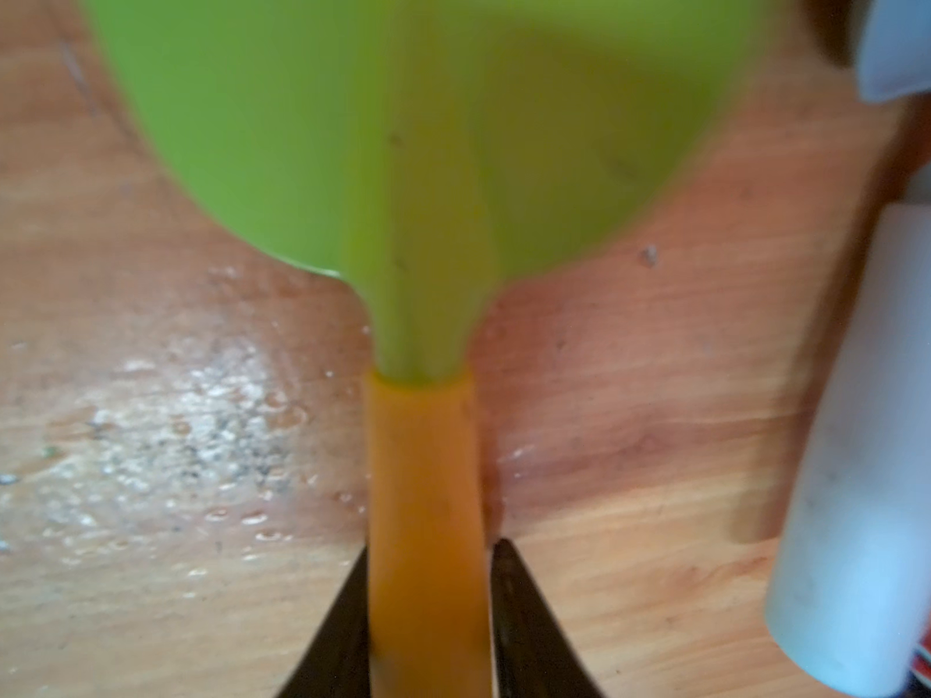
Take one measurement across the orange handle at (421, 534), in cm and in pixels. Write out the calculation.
True span ≈ 1.9 cm
Endpoints: (369, 536), (483, 533)
Span in the image = √((483 − 369)² + (536 − 533)²) = 114 px
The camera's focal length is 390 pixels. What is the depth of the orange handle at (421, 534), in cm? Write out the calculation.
Distance = focal length × true span / span in the image = 390 × 1.9 / 114 = 6.5 cm
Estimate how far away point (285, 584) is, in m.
0.09
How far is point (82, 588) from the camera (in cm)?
8.4
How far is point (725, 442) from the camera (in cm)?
9.2
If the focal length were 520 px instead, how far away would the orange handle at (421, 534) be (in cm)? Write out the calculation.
Distance = focal length × true span / span in the image = 520 × 1.9 / 114 = 8.7 cm
